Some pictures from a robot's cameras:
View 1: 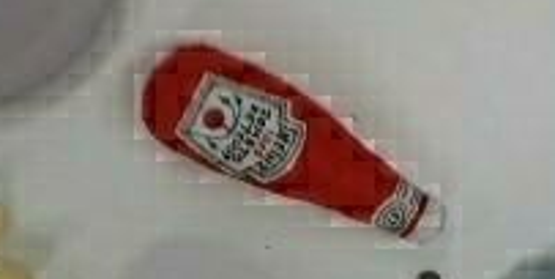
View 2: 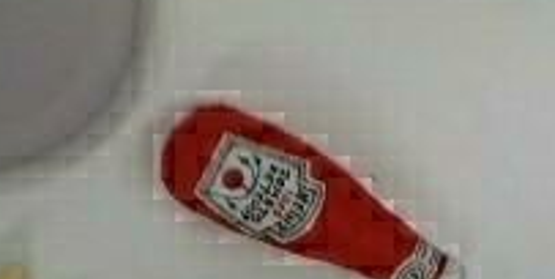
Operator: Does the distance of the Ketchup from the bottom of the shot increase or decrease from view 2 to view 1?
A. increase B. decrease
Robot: A.
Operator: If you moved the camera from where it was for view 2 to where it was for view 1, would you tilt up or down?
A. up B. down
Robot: B.
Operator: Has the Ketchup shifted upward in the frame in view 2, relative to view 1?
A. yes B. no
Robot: B.
